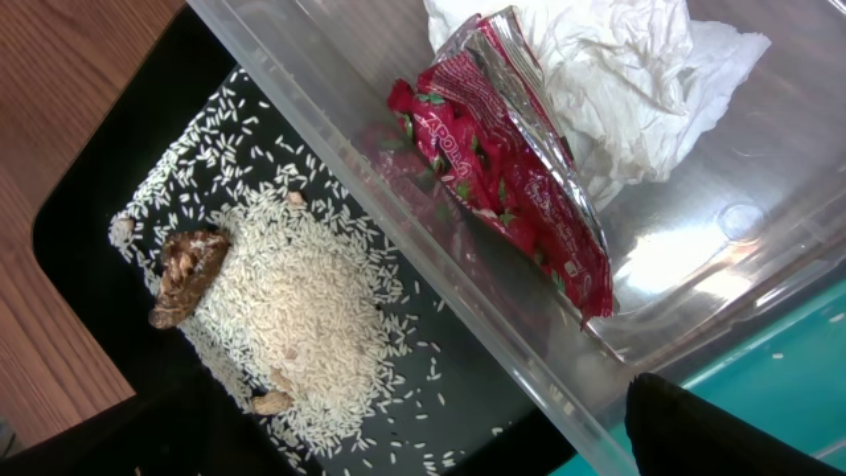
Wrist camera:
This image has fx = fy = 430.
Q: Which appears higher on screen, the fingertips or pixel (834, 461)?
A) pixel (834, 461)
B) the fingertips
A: B
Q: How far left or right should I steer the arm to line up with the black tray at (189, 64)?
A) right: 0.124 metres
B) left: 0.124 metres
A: B
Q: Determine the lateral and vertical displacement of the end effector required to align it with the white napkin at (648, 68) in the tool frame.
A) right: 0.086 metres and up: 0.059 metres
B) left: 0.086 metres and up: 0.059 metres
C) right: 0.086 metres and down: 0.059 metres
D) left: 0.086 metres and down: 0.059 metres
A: A
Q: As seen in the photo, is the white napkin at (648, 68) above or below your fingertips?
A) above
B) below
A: A
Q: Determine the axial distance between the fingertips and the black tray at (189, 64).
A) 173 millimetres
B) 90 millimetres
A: A
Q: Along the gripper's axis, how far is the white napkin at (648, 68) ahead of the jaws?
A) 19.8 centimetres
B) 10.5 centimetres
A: B
